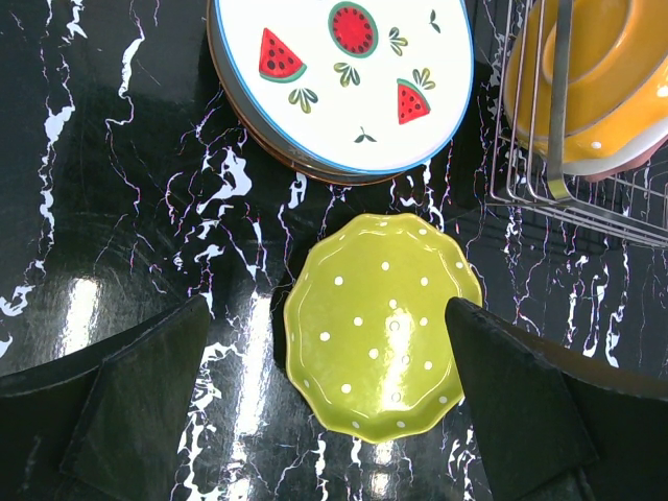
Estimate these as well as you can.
distance from camera to the spot at (358, 63) in centimeters? Roughly is fine. Leave out the unit.
29

distance from camera to the spot at (428, 145) in centimeters? Roughly is fine. Leave out the unit.
31

distance from camera to the spot at (566, 483) in centimeters? Roughly is fine. Leave out the unit.
8

distance from camera to the spot at (300, 247) in centimeters? Roughly is fine. Leave out the unit.
34

distance from camera to the spot at (69, 201) in centimeters? Roughly is fine. Leave out the unit.
28

